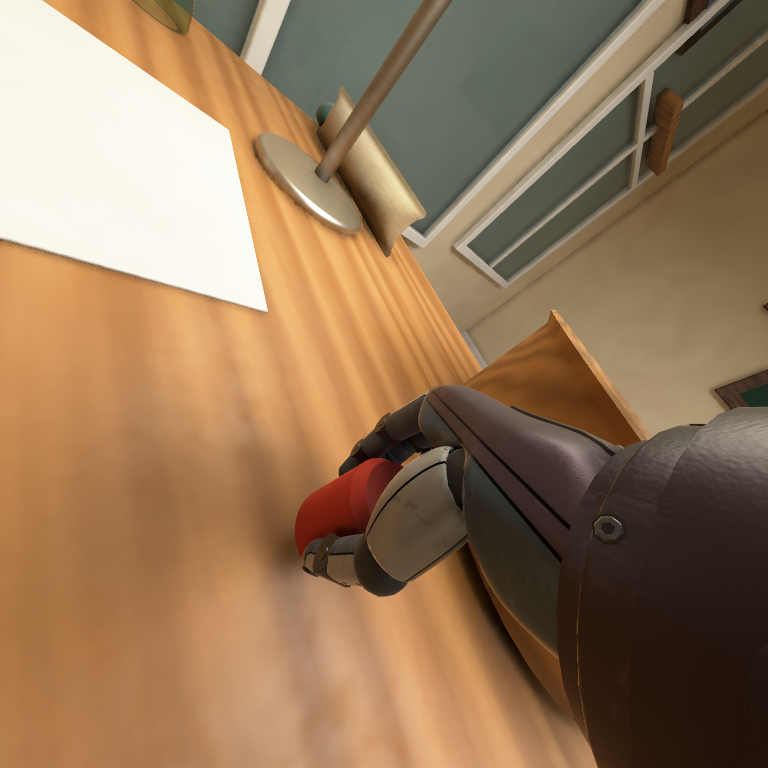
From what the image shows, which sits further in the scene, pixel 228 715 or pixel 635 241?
pixel 635 241

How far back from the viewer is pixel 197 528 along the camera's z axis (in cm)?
13.5

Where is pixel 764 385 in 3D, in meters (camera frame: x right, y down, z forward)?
(2.479, 0.010, 1.854)

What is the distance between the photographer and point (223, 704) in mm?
112

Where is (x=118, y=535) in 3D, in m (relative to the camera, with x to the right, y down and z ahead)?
(-0.108, 0.062, 0.116)

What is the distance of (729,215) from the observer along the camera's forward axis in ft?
6.371

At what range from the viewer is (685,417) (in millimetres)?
2103

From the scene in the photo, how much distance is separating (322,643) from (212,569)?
2.69 inches

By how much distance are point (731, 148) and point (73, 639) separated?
11.471ft

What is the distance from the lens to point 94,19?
0.287 metres

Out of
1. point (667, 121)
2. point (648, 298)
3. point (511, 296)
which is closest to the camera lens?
point (667, 121)

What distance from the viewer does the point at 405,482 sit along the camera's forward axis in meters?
0.078

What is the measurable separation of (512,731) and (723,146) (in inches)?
133.82

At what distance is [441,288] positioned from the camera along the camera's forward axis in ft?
6.864

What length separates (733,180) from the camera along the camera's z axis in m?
1.926

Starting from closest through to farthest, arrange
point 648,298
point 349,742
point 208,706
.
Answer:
point 208,706 → point 349,742 → point 648,298

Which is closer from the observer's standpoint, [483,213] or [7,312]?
[7,312]

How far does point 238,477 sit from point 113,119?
30.8 cm

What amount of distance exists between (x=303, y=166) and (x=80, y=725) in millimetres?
527

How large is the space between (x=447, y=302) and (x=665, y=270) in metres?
1.621

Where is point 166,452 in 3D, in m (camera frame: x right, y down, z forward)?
(-0.108, 0.034, 0.142)

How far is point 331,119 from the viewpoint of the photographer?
568mm

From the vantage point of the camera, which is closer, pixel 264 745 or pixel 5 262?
pixel 264 745
